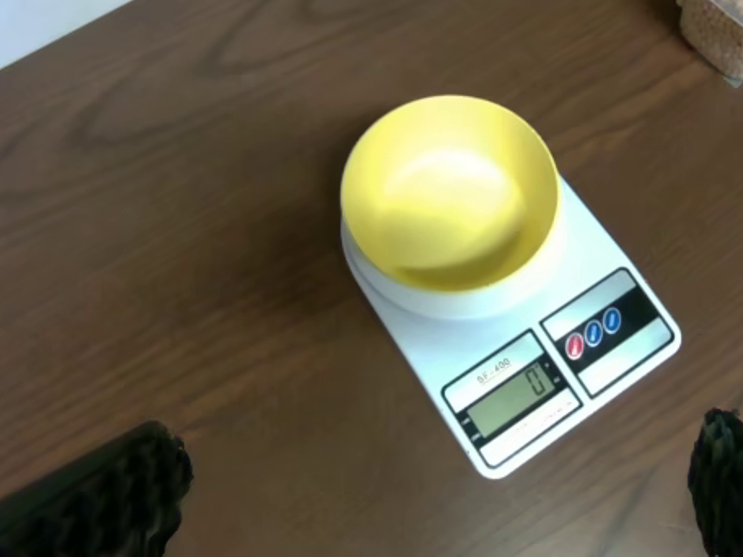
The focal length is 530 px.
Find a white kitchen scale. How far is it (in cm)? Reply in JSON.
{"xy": [522, 368], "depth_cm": 32.0}
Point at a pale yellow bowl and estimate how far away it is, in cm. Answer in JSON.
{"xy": [448, 176], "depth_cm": 33.6}
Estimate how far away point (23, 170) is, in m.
0.395
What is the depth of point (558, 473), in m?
0.318
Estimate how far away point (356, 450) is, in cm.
32.5
